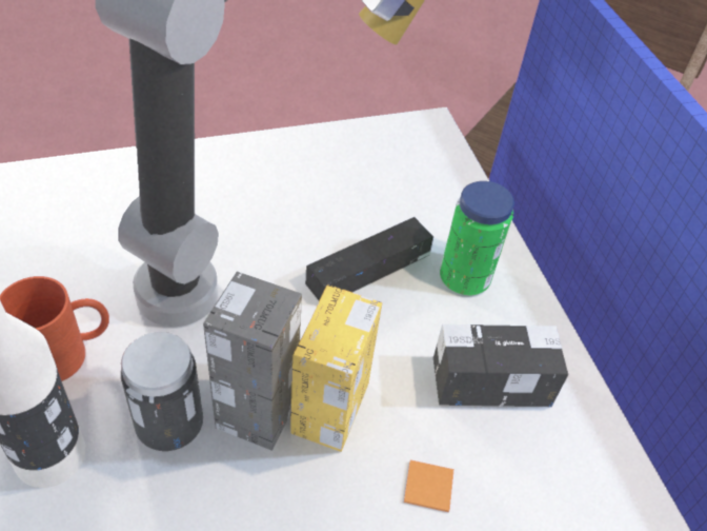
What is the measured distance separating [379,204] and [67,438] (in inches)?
21.45

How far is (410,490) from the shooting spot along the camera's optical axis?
825mm

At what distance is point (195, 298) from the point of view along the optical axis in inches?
36.75

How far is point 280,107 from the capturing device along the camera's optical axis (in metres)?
2.761

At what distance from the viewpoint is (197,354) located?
92.2 cm

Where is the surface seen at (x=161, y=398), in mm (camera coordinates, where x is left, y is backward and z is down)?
(190, -755, 132)

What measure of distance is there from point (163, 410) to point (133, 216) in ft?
0.765

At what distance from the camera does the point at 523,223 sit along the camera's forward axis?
4.446 feet

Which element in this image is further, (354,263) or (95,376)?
(354,263)

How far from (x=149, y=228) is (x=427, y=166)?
483 millimetres

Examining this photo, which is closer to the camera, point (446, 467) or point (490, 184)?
point (446, 467)

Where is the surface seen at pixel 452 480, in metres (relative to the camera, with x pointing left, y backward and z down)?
(-0.107, -0.837, 0.232)

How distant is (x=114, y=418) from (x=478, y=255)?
47.0cm

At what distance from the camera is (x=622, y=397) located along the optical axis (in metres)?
1.142

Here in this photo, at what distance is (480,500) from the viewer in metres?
0.829

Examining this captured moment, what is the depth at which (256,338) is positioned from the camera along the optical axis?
0.705m
